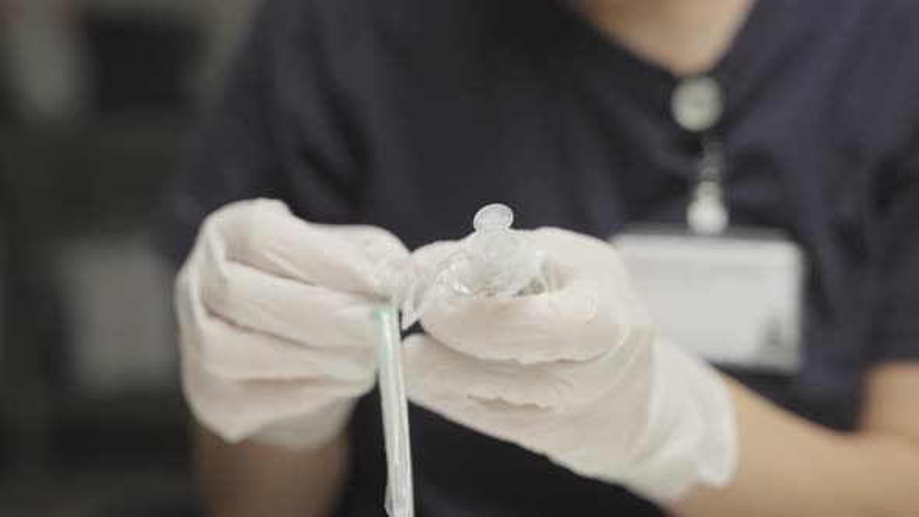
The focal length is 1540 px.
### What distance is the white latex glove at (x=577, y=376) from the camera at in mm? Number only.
588

